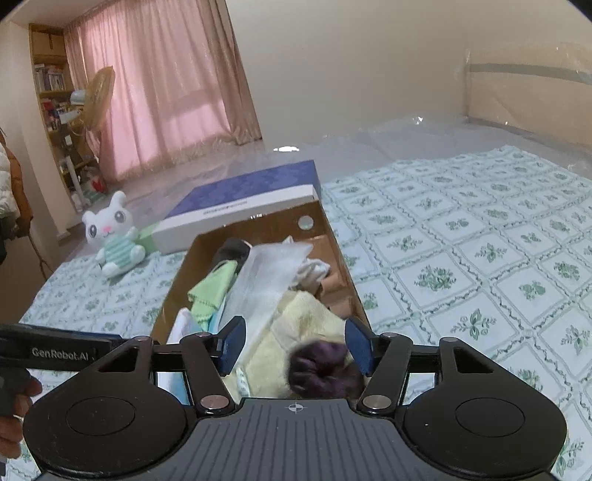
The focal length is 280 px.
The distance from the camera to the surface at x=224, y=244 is 41.3 cm.
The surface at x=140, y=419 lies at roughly 4.9 cm from the camera.
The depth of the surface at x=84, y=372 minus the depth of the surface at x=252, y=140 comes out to -180.3 cm.
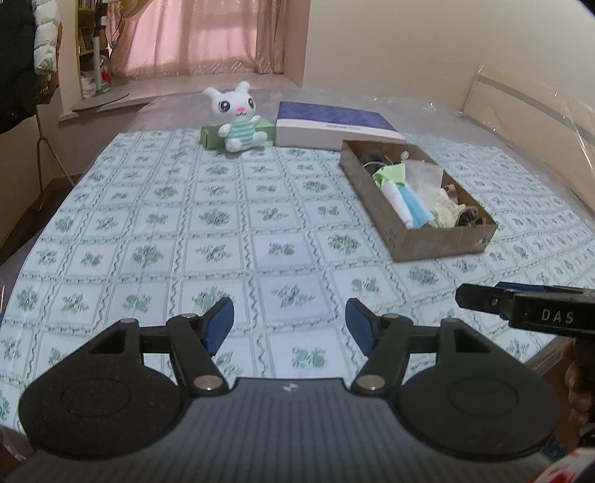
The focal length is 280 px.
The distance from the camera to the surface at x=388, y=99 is 137.9 cm.
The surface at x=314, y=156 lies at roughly 66.9 cm from the camera.
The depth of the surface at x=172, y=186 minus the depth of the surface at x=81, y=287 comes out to 20.7 cm.
